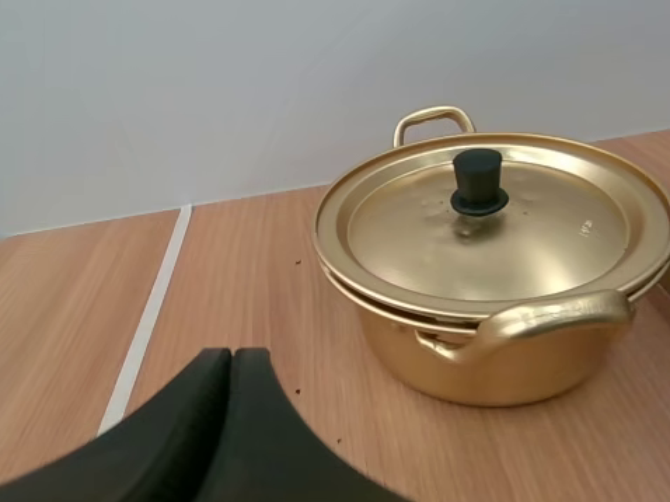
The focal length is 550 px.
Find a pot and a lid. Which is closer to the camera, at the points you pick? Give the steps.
Pot: pixel (496, 268), depth ~ 23.5 cm
Lid: pixel (436, 233), depth ~ 26.2 cm
Compare the depths: 23.5 < 26.2
Answer: pot
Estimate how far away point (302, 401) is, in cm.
28.8
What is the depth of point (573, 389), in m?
0.263
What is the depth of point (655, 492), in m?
0.215
